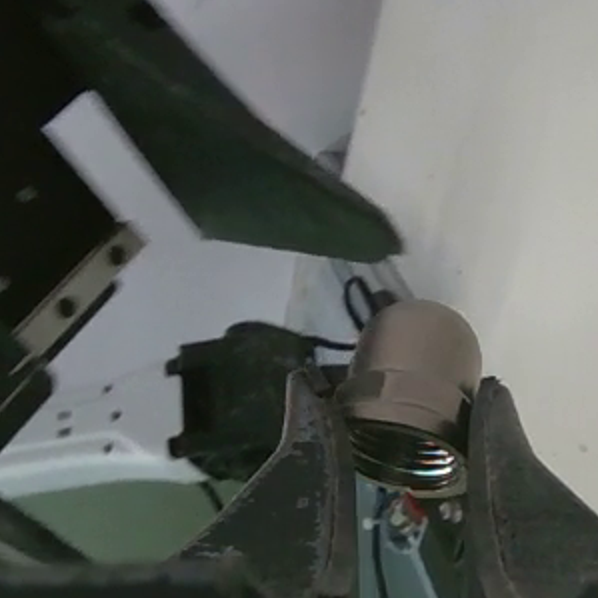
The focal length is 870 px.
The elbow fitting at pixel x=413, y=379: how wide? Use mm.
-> 21 mm
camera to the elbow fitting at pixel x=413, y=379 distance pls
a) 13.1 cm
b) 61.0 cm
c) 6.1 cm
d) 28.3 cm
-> a) 13.1 cm
